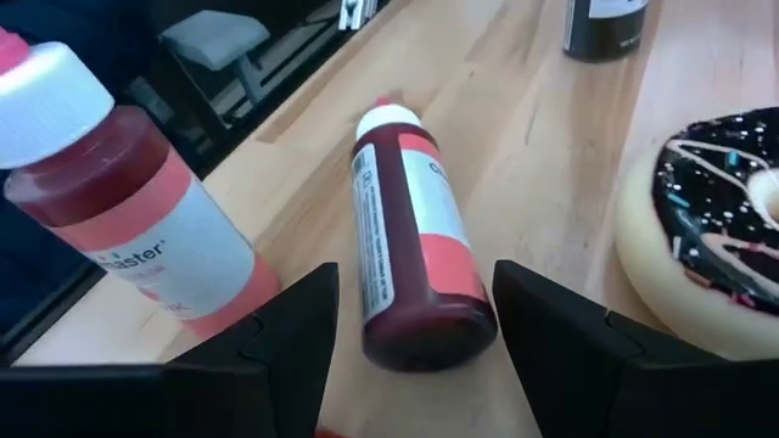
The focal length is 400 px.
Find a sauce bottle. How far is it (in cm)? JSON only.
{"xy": [101, 180], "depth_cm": 8.5}
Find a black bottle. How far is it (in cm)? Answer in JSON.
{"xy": [604, 26], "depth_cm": 17.4}
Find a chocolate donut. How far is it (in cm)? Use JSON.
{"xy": [712, 181], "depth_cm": 9.4}
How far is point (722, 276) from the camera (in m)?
0.08
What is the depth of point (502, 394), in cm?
10.3
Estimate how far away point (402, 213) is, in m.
0.11
